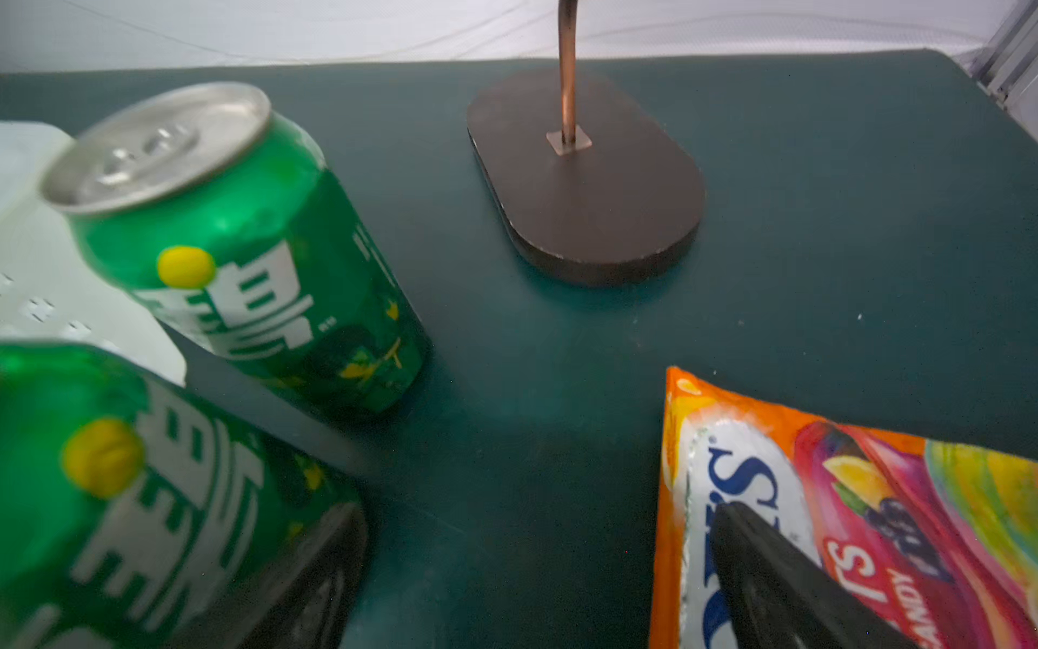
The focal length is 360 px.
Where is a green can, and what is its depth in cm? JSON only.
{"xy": [200, 197], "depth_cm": 9.4}
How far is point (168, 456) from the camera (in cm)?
7.3
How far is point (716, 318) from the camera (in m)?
0.19
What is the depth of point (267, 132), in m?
0.10
